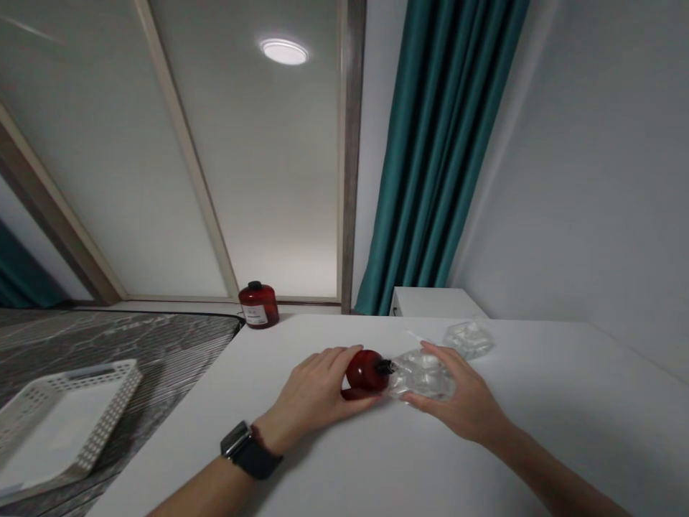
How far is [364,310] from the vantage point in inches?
60.05

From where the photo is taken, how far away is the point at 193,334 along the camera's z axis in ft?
2.676

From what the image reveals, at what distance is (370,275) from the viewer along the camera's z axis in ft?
4.406

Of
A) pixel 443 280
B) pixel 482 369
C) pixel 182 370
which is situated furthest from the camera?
pixel 443 280

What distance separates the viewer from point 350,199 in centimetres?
120.6

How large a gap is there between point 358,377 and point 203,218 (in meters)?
1.557

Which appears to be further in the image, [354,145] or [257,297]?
[354,145]

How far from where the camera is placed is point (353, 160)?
1087mm

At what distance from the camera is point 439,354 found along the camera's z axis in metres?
0.287

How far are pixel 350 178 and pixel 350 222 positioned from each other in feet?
0.965

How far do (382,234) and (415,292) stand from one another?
1.451 feet

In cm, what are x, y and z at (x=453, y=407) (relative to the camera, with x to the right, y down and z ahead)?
(12.7, 23.1, 24.7)

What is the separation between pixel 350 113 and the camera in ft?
3.228

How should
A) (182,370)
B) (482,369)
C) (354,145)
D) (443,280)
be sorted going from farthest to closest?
(443,280) > (354,145) > (182,370) > (482,369)

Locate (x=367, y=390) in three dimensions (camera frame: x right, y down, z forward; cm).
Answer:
(3.0, 23.2, 29.2)

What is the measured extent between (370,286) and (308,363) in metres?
1.068

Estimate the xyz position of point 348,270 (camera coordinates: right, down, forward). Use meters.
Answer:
(0.029, 0.104, 1.458)

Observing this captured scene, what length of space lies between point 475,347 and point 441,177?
91.7 cm

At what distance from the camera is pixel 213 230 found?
1549 mm

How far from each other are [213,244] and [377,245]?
44.71 inches

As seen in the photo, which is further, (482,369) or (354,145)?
(354,145)

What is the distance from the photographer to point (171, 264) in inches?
68.92

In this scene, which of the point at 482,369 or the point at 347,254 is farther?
the point at 347,254
